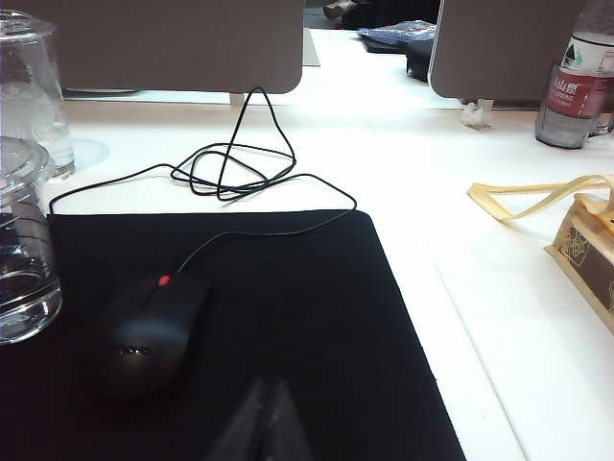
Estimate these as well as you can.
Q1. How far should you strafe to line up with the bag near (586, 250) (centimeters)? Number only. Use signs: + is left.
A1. -21.4

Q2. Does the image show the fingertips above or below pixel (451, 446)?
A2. Above

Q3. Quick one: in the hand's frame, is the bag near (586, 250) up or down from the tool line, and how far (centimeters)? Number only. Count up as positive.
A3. -10.7

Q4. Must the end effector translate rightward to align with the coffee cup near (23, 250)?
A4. No

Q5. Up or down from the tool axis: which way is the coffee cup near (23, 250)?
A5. down

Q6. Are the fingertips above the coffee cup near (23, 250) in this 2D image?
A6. No

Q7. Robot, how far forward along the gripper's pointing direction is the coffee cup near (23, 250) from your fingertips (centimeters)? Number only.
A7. 14.4

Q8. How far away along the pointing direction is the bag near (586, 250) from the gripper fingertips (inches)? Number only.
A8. 8.6

